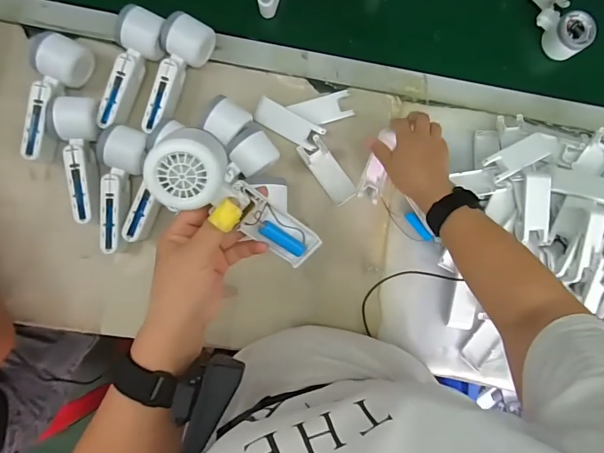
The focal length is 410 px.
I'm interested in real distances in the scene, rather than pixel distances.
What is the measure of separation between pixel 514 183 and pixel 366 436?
440mm

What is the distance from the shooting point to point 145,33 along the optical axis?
0.54 meters

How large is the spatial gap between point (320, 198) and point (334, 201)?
0.02 meters

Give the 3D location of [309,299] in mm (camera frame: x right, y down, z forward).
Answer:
(14, 104, 602)

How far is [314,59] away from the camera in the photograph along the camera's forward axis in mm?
590

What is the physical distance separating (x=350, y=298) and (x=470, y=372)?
20.3 cm

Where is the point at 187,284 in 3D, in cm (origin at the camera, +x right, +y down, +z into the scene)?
(-9.1, 4.6, 34.2)

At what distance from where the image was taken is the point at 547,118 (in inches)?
23.46

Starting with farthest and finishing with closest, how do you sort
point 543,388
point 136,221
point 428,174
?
1. point 136,221
2. point 428,174
3. point 543,388

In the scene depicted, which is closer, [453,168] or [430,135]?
[430,135]

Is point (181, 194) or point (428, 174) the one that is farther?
point (428, 174)

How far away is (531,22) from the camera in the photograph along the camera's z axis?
1.892ft

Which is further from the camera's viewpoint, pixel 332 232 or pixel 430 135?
pixel 332 232

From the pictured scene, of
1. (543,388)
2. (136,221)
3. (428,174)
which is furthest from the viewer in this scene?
(136,221)

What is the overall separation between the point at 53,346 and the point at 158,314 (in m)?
0.51

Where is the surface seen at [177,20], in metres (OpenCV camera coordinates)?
(-0.162, -0.272, 0.533)

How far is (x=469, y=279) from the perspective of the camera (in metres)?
0.43

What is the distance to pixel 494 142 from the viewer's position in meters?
0.57

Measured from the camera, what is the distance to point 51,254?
0.58m

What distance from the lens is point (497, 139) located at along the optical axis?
569 millimetres

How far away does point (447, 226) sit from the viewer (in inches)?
17.88

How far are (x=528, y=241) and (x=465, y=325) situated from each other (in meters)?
0.15

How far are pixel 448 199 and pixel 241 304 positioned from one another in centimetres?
32.3
